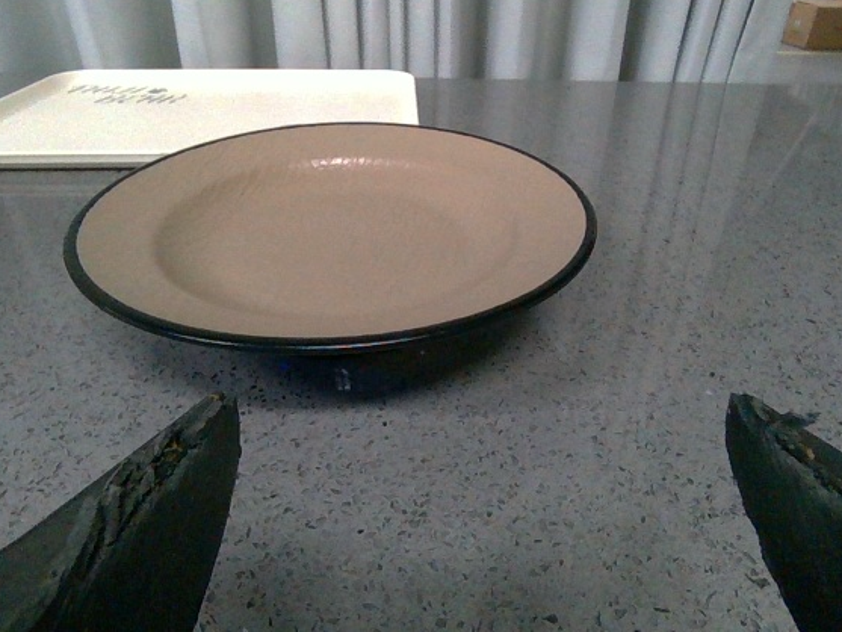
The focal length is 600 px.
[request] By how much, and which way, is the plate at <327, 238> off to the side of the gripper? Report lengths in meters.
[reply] 0.054 to the left
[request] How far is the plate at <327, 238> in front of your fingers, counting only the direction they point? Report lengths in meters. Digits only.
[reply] 0.189
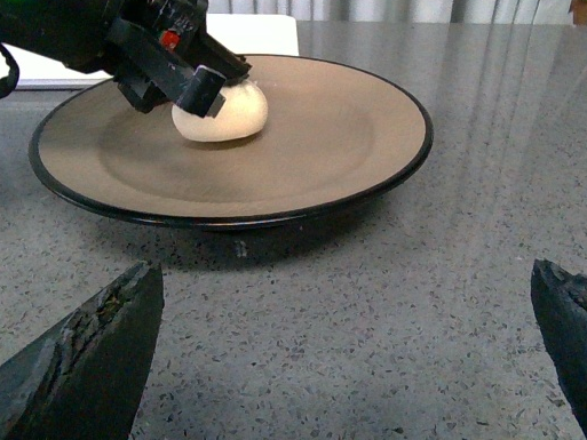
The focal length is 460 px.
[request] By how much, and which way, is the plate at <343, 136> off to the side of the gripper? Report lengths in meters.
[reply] 0.019 to the right
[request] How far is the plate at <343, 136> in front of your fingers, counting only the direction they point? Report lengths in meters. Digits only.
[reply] 0.189
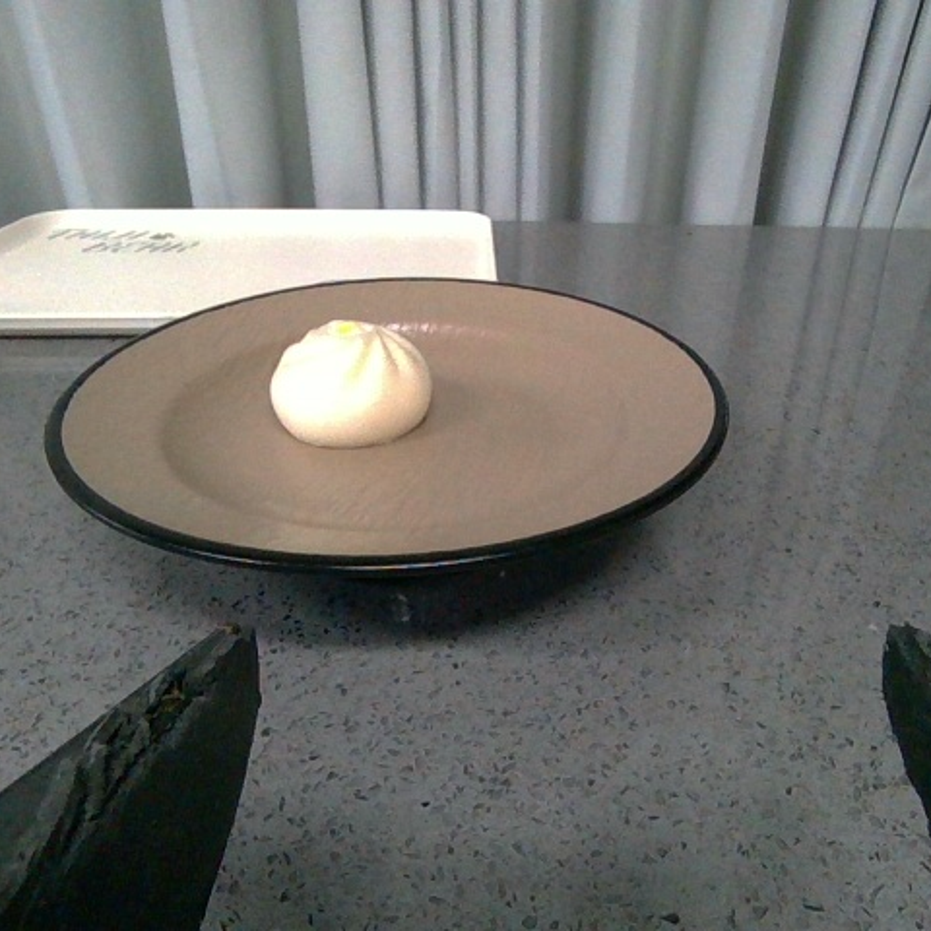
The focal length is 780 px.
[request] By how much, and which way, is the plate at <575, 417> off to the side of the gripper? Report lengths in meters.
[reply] 0.023 to the right
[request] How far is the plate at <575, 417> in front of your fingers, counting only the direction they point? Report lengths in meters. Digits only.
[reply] 0.188
